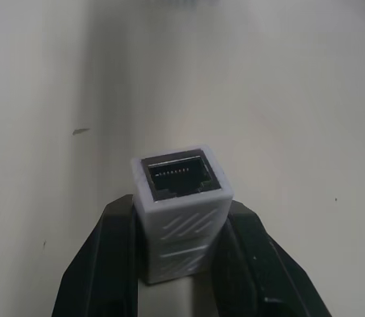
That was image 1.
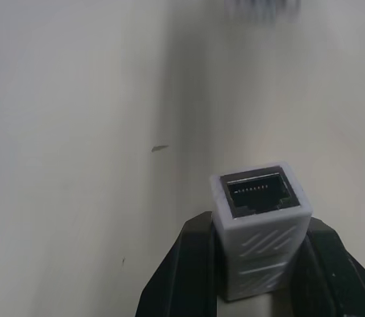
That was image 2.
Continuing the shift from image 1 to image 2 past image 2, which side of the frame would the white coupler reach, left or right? Right
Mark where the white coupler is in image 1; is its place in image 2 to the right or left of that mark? Right
